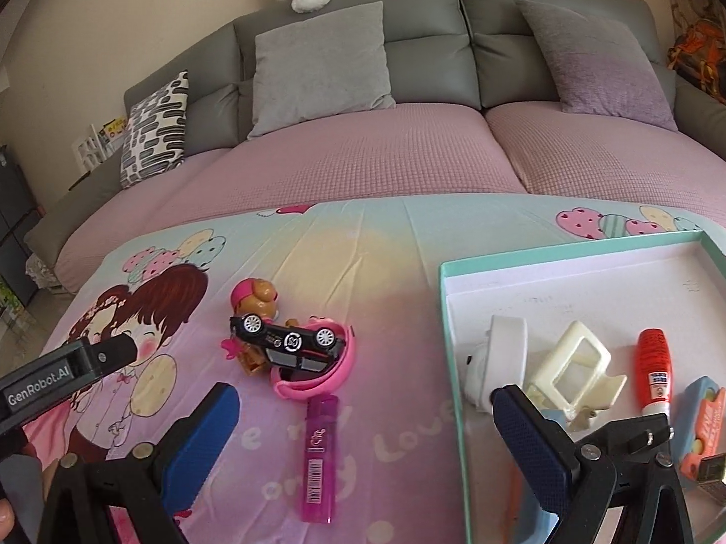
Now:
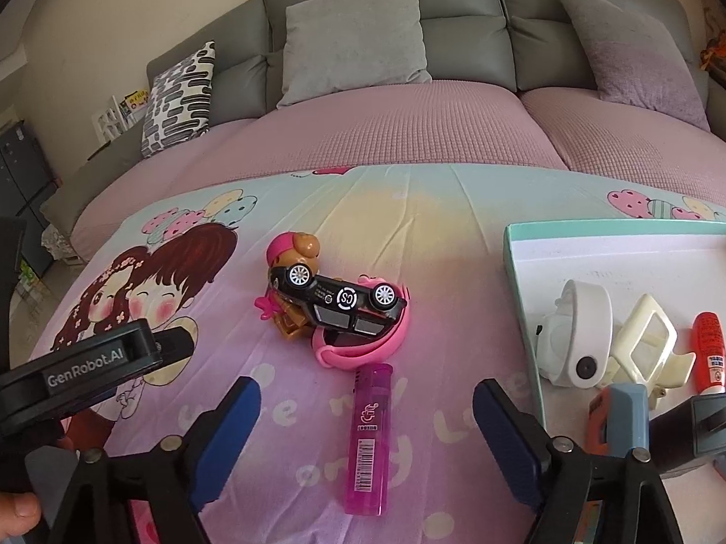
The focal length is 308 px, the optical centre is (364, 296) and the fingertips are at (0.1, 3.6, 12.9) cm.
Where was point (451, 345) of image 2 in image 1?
[390, 376]
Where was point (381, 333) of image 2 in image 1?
[326, 369]
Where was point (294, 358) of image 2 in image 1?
[259, 390]
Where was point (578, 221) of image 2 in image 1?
[511, 253]
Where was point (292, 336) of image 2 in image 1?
[254, 372]
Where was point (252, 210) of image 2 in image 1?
[221, 251]
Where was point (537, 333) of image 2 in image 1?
[467, 363]
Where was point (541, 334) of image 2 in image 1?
[471, 364]
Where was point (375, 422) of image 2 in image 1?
[322, 445]
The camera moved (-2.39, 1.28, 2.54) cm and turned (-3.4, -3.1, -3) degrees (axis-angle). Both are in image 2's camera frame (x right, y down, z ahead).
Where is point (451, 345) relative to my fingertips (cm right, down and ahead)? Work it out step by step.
Match in image 1: (390, 376)
Lens distortion: small
Corrected for the turn = (390, 376) rotated by (3.4, 3.1, 3) degrees = (403, 359)
Shift in x = 403 - 451 = -48 px
Pixels from centre = 403 - 364 = 39 px
Depth = (focal length * move right - pixels from centre * move ahead) / shift = (308 * (-2.39) - 39 * 2.54) / (-48) = (-736.12 - 99.06) / (-48) = -835.18 / (-48) = 17.4 cm
Right of the camera ≈ 5.1 cm
Down from the camera ≈ 2.9 cm
Offset = (right, down, depth) - fingertips = (5.1, 2.9, 17.4) - (0.1, 3.6, 12.9) = (5.0, -0.7, 4.5) cm
Between the fingers? no
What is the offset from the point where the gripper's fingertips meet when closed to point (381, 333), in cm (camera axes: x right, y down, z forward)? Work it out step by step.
Match in image 1: (326, 369)
Lens distortion: small
Corrected for the turn = (326, 369) rotated by (3.4, 3.1, 3) degrees = (340, 348)
Shift in x = 340 - 381 = -41 px
Pixels from centre = 340 - 364 = -24 px
Depth = (focal length * move right - pixels from centre * move ahead) / shift = (308 * (-2.39) - (-24) * 2.54) / (-41) = (-736.12 - (-60.96)) / (-41) = -675.16 / (-41) = 16.5 cm
Right of the camera = (x - centre x) * depth / focal length = (381 - 364) * 16.5 / 308 = 0.9 cm
Down from the camera = (y - centre y) * depth / focal length = (333 - 296) * 16.5 / 308 = 2.0 cm
Offset = (right, down, depth) - fingertips = (0.9, 2.0, 16.5) - (0.1, 3.6, 12.9) = (0.8, -1.6, 3.6) cm
Between the fingers? no
